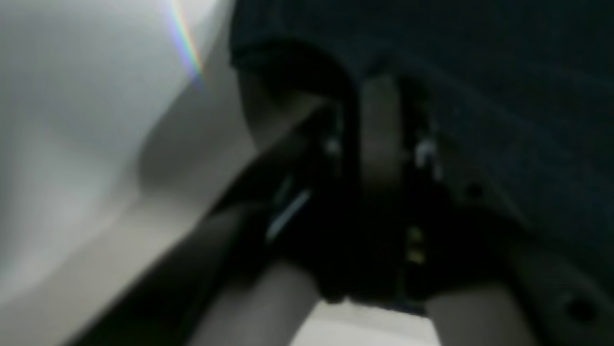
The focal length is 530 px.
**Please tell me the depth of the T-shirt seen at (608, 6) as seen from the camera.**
Approximately 17.4cm.

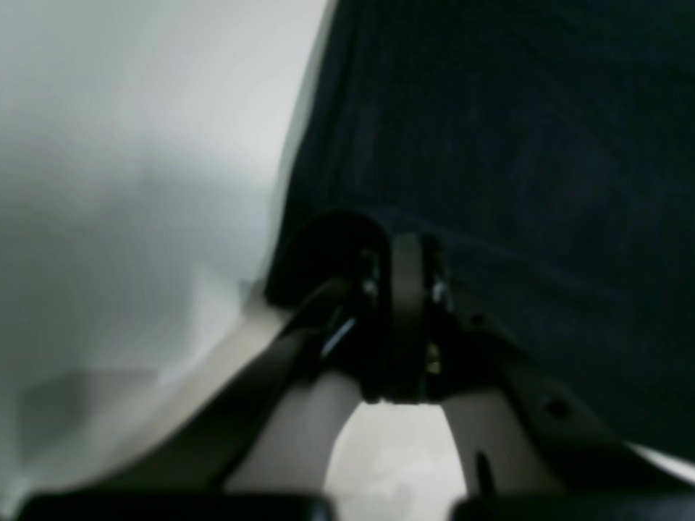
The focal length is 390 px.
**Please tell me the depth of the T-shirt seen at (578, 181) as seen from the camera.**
Approximately 17.3cm.

